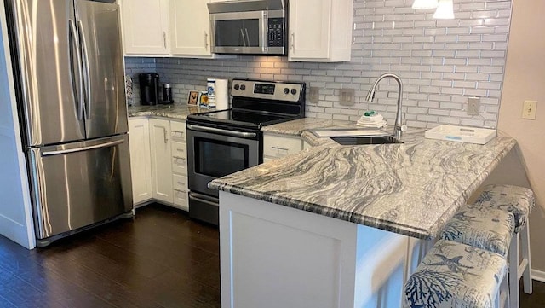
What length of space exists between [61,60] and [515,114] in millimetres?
3049

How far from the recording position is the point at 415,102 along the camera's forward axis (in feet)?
10.0

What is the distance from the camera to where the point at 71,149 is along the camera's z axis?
3.18 metres

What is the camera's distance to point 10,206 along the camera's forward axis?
3.25 m

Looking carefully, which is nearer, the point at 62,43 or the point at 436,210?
the point at 436,210

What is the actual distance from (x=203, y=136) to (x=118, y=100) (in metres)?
0.74

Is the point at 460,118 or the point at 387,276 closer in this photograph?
the point at 387,276

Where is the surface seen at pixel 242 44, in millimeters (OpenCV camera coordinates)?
(-241, -868, 3436)

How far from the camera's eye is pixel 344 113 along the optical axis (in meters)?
3.38

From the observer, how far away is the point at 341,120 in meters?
3.39

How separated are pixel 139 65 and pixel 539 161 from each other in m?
3.56

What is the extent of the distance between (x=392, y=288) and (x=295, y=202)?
70cm

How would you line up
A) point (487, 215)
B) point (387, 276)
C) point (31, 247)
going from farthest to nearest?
point (31, 247) → point (487, 215) → point (387, 276)

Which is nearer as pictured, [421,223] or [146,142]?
[421,223]

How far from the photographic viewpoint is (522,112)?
268 centimetres

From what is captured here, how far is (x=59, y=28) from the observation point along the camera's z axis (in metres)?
2.99

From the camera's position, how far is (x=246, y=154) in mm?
3240

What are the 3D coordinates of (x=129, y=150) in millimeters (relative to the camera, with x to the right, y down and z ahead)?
(-1214, -29, 3650)

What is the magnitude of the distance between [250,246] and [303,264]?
246mm

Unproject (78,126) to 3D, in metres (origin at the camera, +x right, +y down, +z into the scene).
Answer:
(-1.43, -0.20, 3.20)

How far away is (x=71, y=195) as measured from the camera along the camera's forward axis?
3.25 meters

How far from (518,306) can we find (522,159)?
0.91 m

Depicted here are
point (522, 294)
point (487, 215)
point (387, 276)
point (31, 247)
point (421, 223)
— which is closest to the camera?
point (421, 223)
